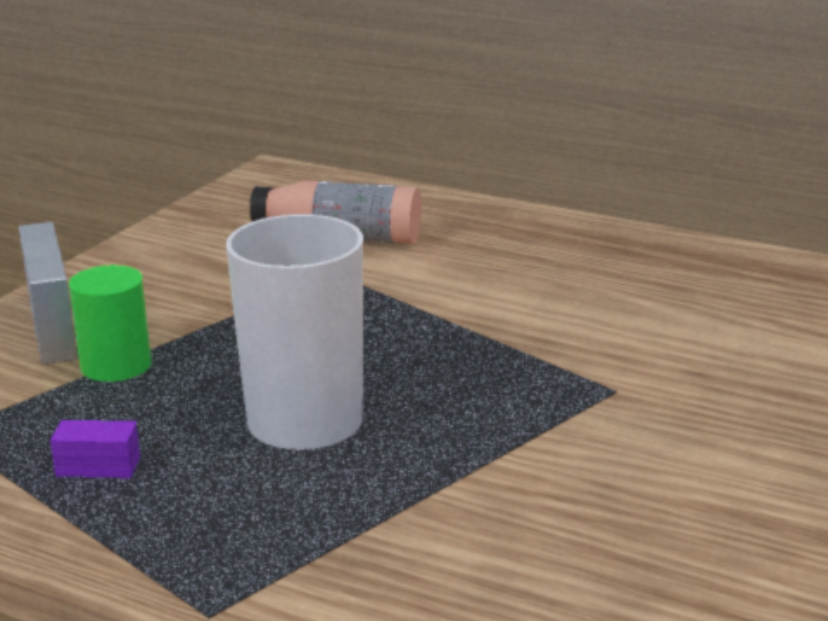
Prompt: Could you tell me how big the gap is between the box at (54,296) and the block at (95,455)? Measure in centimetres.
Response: 12.7

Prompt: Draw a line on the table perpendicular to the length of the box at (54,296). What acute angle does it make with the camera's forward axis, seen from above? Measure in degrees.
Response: 73

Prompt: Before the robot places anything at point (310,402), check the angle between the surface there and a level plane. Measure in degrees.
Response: 88

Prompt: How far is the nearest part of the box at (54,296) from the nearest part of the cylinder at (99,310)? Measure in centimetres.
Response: 0.6

